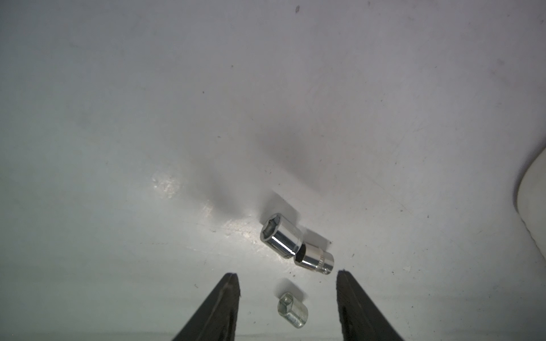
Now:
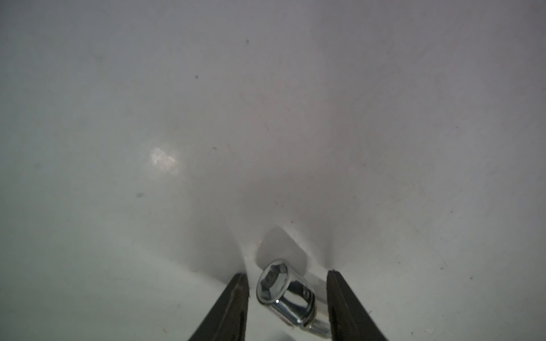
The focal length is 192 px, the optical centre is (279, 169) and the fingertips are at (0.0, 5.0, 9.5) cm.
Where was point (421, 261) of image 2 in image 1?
[383, 205]
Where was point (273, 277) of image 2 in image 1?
[272, 227]
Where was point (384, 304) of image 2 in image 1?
[363, 247]
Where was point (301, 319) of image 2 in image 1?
[294, 253]
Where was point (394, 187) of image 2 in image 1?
[347, 149]
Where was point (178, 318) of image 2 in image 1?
[205, 273]
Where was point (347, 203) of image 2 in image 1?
[316, 165]
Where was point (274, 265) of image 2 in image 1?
[271, 219]
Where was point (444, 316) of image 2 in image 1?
[416, 254]
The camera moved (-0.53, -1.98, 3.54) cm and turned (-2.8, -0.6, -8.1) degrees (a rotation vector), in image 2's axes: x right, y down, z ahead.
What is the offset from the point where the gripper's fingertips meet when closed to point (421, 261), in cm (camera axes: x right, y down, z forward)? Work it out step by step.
Same point in image 1: (383, 205)
Lens distortion: small
With the camera's turn undone = (383, 205) rotated by (2.8, 0.6, 8.1) degrees = (379, 210)
Shift in y = 210 - 261 = -51 px
Pixels from centre = 210 - 169 = 41 px
Depth = (focal length · move down - pixels from centre · move ahead) / shift = (192 · (-1.98) - 41 · 3.54) / (-51) = (-380.16 - 145.14) / (-51) = -525.3 / (-51) = 10.3 cm
Right of the camera ≈ 7.6 cm
Down from the camera ≈ 4.6 cm
From the fingertips = (right, down, depth) - fingertips = (7.6, 4.6, 10.3) - (0.0, 5.0, 9.5) = (7.6, -0.4, 0.8) cm
Between the fingers? no
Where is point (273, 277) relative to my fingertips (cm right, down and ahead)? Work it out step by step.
Same point in image 1: (272, 227)
Lens distortion: small
With the camera's turn undone = (272, 227) rotated by (2.8, 0.6, 8.1) degrees = (267, 216)
Shift in y = 216 - 277 = -61 px
Pixels from centre = 216 - 169 = 47 px
Depth = (focal length · move down - pixels from centre · move ahead) / shift = (192 · (-1.98) - 47 · 3.54) / (-61) = (-380.16 - 166.38) / (-61) = -546.54 / (-61) = 9.0 cm
Right of the camera ≈ -0.2 cm
Down from the camera ≈ 4.7 cm
From the fingertips = (right, down, depth) - fingertips = (-0.2, 4.7, 9.0) - (0.0, 5.0, 9.5) = (-0.2, -0.3, -0.5) cm
Between the fingers? yes
